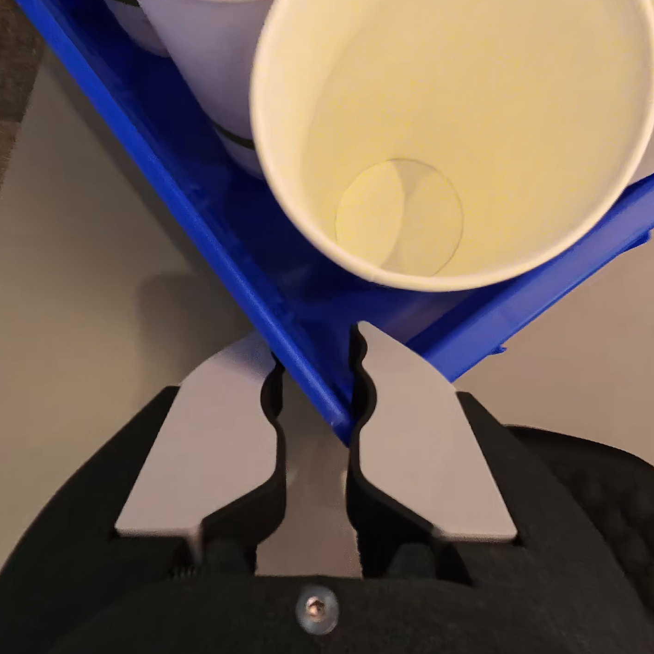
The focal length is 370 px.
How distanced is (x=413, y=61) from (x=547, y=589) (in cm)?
13.8

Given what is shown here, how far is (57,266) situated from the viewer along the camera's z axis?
19.6cm

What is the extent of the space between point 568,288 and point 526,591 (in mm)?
127

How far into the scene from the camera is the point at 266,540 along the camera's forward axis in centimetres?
17.5

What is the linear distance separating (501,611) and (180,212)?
0.11m

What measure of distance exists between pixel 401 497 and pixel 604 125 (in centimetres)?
9.8

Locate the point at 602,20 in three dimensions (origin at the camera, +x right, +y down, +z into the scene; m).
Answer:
(0.063, -0.069, 0.091)

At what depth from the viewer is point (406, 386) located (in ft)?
0.32

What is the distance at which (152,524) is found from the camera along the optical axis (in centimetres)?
6.1

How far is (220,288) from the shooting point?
0.20 meters

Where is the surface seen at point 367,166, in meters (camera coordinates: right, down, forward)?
(0.018, -0.071, 0.174)

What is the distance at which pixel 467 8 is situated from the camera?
10.5 centimetres

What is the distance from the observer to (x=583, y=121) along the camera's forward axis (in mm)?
98

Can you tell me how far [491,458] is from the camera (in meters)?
0.08

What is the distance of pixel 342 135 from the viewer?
138 millimetres

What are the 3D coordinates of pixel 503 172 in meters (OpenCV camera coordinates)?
(0.060, -0.051, 0.130)
